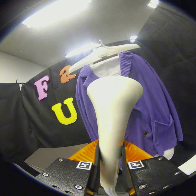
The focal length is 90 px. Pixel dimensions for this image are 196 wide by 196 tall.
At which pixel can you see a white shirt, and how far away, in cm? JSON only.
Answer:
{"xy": [106, 68], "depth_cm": 35.2}

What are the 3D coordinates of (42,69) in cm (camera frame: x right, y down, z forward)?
(-183.3, -104.8, 235.4)

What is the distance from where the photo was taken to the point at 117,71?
34.1cm

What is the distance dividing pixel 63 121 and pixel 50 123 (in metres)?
0.192

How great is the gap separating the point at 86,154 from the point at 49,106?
3.495 feet

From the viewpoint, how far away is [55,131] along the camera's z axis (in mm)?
927

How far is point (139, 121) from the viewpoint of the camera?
28.9 centimetres

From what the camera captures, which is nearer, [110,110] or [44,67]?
[110,110]

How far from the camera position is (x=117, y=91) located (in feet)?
0.388

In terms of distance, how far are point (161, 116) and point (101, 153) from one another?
0.951 feet

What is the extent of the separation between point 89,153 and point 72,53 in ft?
10.658

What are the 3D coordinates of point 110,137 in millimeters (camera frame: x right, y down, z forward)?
(15, 58, 103)

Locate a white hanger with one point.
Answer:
(101, 53)

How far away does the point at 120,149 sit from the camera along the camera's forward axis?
97 mm

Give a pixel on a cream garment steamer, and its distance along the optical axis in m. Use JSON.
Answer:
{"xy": [112, 108], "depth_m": 0.113}

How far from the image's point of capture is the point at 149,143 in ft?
0.867

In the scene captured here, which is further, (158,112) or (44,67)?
(44,67)

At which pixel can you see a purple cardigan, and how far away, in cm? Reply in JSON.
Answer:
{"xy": [150, 108], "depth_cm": 27.9}

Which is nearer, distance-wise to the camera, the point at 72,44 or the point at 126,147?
the point at 126,147

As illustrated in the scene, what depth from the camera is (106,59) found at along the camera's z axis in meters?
0.366

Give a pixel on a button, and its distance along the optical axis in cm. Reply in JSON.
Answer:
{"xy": [145, 133], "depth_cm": 27.6}

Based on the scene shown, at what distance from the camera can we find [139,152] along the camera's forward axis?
0.079 metres
